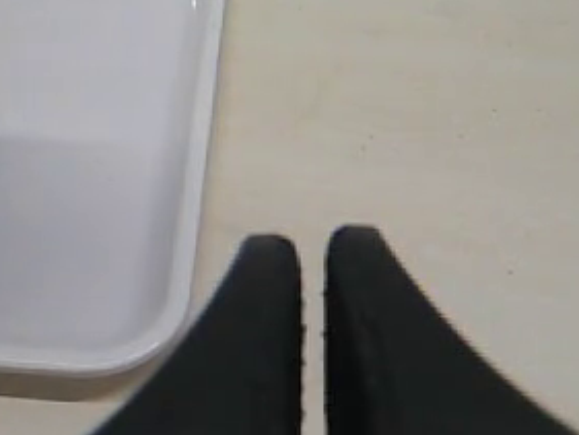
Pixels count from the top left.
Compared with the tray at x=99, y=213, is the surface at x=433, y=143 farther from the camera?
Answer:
yes
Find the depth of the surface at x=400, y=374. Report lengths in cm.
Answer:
about 8.5 cm
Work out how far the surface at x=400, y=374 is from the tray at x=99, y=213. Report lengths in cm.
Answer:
about 30.0 cm
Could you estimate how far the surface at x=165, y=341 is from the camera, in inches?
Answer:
about 13.1 in
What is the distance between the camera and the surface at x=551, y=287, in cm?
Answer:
about 38.0 cm
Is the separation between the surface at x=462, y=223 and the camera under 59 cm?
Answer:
yes
